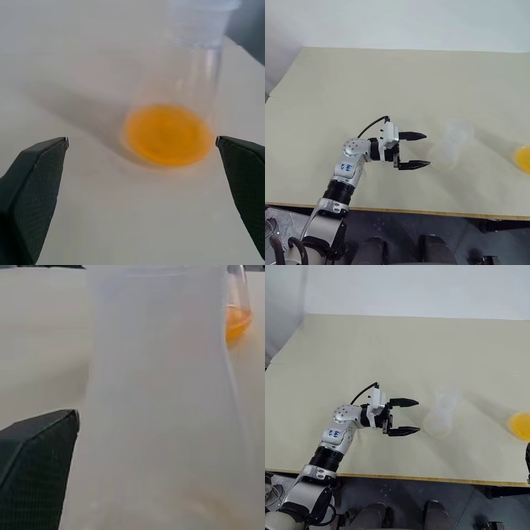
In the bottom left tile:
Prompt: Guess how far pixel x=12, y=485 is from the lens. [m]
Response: 0.069 metres

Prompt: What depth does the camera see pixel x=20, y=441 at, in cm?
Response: 7.7 centimetres

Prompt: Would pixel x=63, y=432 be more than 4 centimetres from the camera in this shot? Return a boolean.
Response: True

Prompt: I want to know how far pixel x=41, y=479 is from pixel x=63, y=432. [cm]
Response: 1.6 centimetres

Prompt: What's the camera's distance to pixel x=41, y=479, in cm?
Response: 8.0 centimetres

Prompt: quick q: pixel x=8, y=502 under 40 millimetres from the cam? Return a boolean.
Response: False

